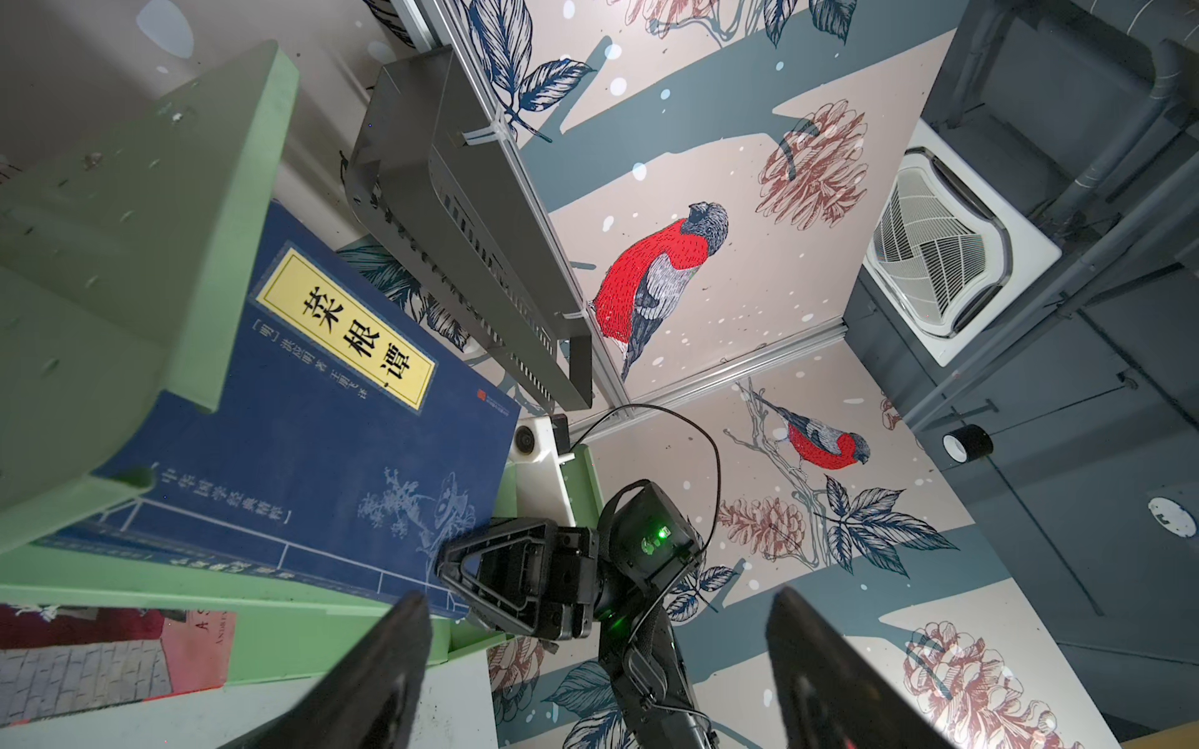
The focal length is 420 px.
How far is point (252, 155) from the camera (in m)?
0.144
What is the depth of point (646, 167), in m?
0.510
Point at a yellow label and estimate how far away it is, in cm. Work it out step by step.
Position in the image: (301, 294)
Opposite edges: (335, 355), (367, 310)
Size in pixels = √((367 − 335)² + (355 − 310)²) = 55 px
Actual size ≈ 2.8 cm
Distance = focal length × actual size / size in pixels = 420 × 2.8 / 55 = 21.4 cm
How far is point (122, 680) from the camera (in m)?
0.234
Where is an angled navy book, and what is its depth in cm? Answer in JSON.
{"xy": [343, 461], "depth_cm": 20.5}
